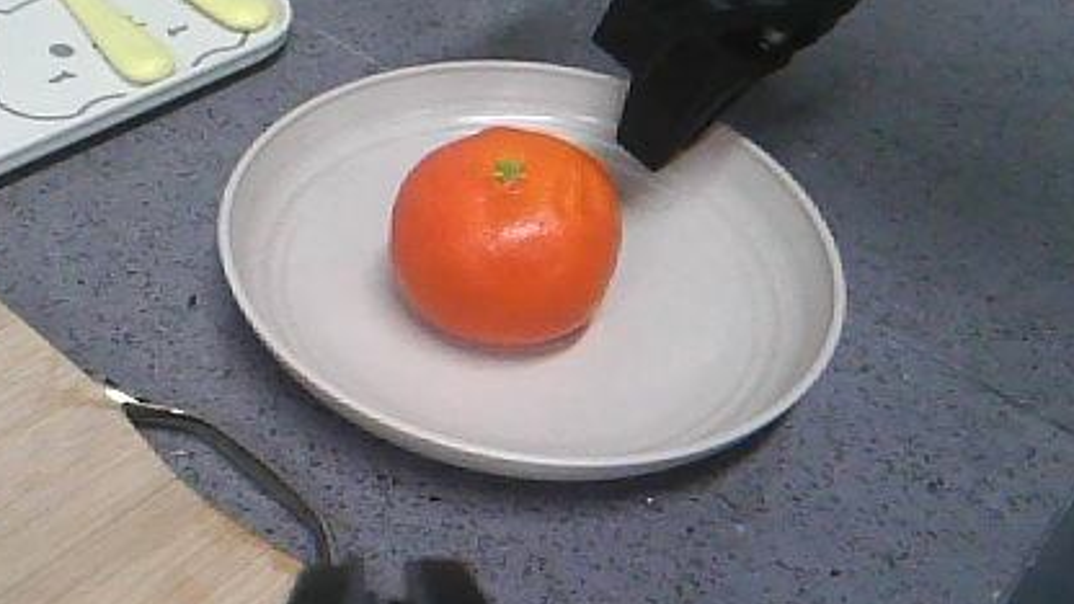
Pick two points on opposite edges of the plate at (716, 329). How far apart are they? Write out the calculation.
Actual size: about 19.3 cm
Opposite edges: (225, 271), (840, 271)
Apparent size = 840 - 225 = 615 px
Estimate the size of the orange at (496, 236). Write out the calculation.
Actual size: about 7.0 cm
Opposite edges: (391, 236), (620, 236)
Apparent size = 620 - 391 = 229 px
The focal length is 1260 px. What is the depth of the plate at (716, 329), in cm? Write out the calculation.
Depth = focal length * actual size / apparent size = 1260 * 19.3 / 615 = 39.5 cm
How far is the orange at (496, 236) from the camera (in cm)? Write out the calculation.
Depth = focal length * actual size / apparent size = 1260 * 7.0 / 229 = 38.5 cm
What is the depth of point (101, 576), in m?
0.315
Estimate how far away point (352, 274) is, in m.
0.423
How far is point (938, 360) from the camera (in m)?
0.416
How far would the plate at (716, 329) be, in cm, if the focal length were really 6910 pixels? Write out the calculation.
Depth = focal length * actual size / apparent size = 6910 * 19.3 / 615 = 216.9 cm
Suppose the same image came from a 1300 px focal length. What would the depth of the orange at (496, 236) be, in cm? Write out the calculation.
Depth = focal length * actual size / apparent size = 1300 * 7.0 / 229 = 39.7 cm
